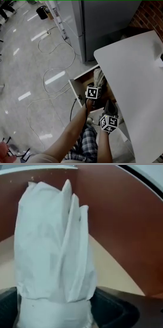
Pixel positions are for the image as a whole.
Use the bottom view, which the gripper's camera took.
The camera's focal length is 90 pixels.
Quick one: depth of pixel <114, 253>?
[a] 20.5 cm
[b] 35.5 cm
Answer: [a] 20.5 cm
What's the distance from my viewpoint to pixel <101, 265>?
[a] 19.1 cm
[b] 82.1 cm
[c] 170.3 cm
[d] 39.6 cm
Answer: [a] 19.1 cm
What's the camera depth reading for pixel <117, 244>?
[a] 9.2 cm
[b] 19.3 cm
[c] 40.1 cm
[d] 83.5 cm
Answer: [b] 19.3 cm
Range to pixel <111, 284>?
[a] 11.4 cm
[b] 4.5 cm
[c] 18.2 cm
[d] 7.2 cm
Answer: [c] 18.2 cm
Tell me the distance from the camera to pixel <138, 222>.
[a] 7.3 cm
[b] 3.5 cm
[c] 31.4 cm
[d] 15.2 cm
Answer: [d] 15.2 cm
How far from the camera would you say pixel <123, 226> is?
[a] 31.8 cm
[b] 16.9 cm
Answer: [b] 16.9 cm
does the camera sit more than 30 cm from pixel <129, 235>
[a] Yes
[b] No
Answer: [b] No
